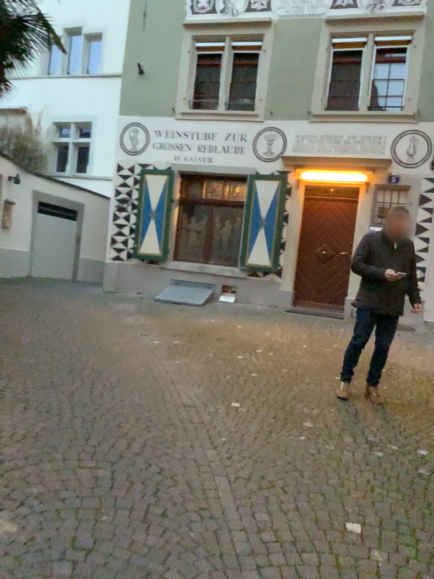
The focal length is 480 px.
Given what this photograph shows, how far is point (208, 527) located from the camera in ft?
7.42

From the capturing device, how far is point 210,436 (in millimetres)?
3309

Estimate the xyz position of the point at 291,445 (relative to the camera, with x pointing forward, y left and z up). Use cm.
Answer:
(326, -51, -109)

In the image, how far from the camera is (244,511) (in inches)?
95.7

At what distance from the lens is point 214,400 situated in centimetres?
403

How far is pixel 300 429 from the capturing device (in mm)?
3543

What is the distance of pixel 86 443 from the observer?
2.90 meters

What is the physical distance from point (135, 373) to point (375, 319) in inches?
87.3

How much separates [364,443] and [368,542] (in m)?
1.20

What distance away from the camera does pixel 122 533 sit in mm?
2092

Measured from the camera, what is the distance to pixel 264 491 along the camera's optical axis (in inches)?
104

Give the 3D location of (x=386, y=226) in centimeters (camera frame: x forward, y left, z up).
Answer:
(427, -150, 50)

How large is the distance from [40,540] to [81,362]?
2.66 meters

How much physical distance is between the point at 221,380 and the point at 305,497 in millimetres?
2039

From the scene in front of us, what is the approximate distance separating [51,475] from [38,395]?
116cm

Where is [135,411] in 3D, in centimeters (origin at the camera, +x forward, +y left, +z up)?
(356, 59, -94)

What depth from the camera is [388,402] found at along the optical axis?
4379mm
